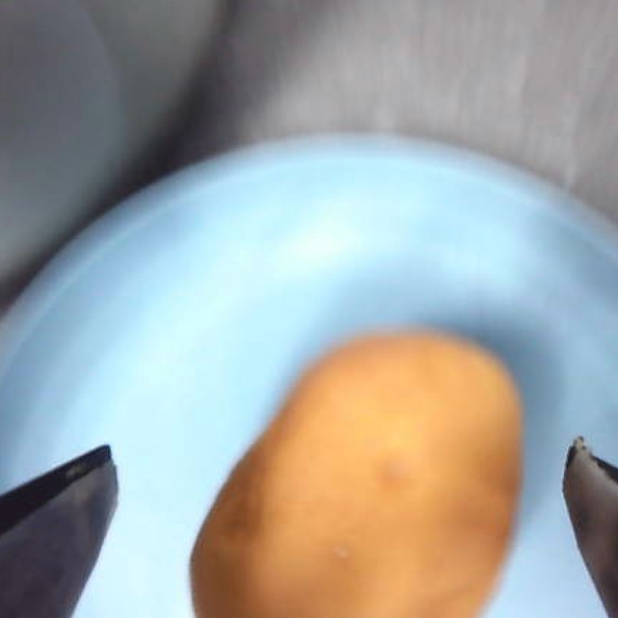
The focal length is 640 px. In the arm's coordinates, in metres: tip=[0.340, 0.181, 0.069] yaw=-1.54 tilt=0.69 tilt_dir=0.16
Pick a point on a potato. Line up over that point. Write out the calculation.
Potato: pixel (365, 513)
Going straight down, the gripper lands at: (342, 463)
Offset right in the image ≈ 0.006 m
Offset up in the image ≈ -0.010 m
Image right, in the arm's axes = (cos(yaw), sin(yaw)) = (cos(-1.54), sin(-1.54)) = (0.031, -1.000)
Image up, in the arm's axes = (-sin(yaw), cos(yaw)) = (1.000, 0.031)
Move = offset right × image right + offset up × image up = 0.006 × (0.031, -1.000) + (-0.010) × (1.000, 0.031) = (-0.010, -0.006) m
New position = tip + move = (0.340, 0.181) + (-0.010, -0.006) = (0.330, 0.175) m
Length of the move = √((-0.010)² + (-0.006)²) = 0.012 m
Lined up before moving (within 0.02 m)? 0.012 < 0.02, so yes
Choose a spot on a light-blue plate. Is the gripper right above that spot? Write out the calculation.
Light-blue plate: pixel (165, 333)
Going straight down, the gripper lands at: (342, 463)
Offset right in the image ≈ -0.057 m
Offset up in the image ≈ 0.044 m
Image right, in the arm's axes = (cos(yaw), sin(yaw)) = (cos(-1.54), sin(-1.54)) = (0.031, -1.000)
Image up, in the arm's axes = (-sin(yaw), cos(yaw)) = (1.000, 0.031)
Move = offset right × image right + offset up × image up = -0.057 × (0.031, -1.000) + 0.044 × (1.000, 0.031) = (0.042, 0.058) m
New position = tip + move = (0.340, 0.181) + (0.042, 0.058) = (0.382, 0.239) m
Length of the move = √(0.042² + 0.058²) = 0.072 m
Lined up (within 0.02 m)? 0.072 ≥ 0.02, so no
